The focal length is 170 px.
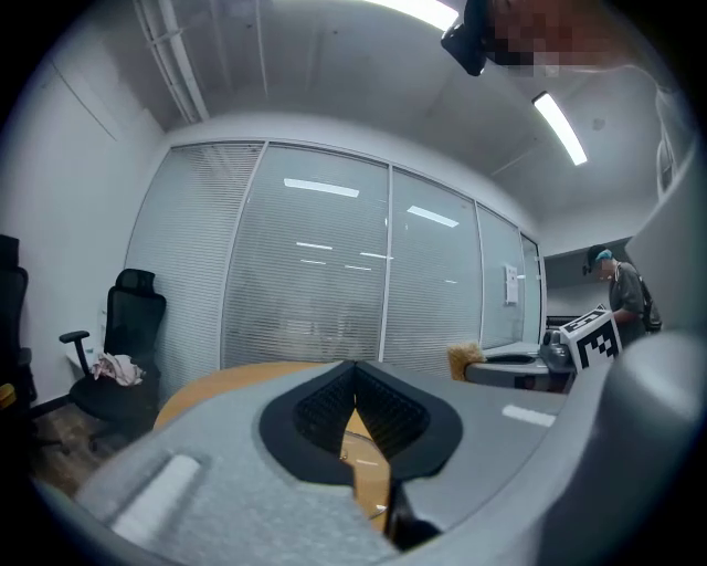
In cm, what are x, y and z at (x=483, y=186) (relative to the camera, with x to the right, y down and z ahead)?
(173.1, -125.7, 170.8)

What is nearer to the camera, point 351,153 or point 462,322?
point 351,153

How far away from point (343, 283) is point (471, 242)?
1.40 meters

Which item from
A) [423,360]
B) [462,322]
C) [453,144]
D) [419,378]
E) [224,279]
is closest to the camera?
[419,378]

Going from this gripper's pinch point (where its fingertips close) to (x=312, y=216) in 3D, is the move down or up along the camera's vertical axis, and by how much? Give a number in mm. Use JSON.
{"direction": "up", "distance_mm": 516}

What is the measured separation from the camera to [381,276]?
1.21 meters

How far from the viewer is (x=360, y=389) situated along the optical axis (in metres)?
0.10

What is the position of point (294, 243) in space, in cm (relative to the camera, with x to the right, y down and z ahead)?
(-40.0, -25.1, 108.6)

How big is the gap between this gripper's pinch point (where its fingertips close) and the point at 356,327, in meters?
1.05

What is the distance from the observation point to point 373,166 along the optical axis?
51.54 inches

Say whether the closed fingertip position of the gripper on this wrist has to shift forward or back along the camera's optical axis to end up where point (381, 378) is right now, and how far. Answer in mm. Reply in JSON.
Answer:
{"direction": "back", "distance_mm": 26}

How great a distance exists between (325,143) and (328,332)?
5.143ft

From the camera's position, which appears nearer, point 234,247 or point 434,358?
point 234,247

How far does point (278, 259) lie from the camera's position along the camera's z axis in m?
1.05

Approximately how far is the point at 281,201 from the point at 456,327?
178.1 centimetres

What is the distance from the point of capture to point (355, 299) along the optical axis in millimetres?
1142

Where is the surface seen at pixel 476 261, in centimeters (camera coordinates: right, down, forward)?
(127.0, -19.6, 148.1)

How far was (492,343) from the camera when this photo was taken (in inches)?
56.99

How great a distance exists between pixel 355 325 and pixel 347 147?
1.51 meters

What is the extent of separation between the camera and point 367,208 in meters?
1.24

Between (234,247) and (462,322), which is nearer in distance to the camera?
(234,247)

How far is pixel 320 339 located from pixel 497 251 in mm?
2147

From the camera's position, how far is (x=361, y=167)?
1.28 m

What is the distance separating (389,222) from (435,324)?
0.91m

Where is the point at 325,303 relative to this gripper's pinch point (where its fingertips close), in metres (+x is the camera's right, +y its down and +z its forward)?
(-0.193, 0.100, 0.982)

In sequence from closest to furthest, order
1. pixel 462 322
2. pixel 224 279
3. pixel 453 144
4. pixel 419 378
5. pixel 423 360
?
pixel 419 378, pixel 224 279, pixel 423 360, pixel 462 322, pixel 453 144

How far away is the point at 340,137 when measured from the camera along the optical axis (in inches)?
49.57
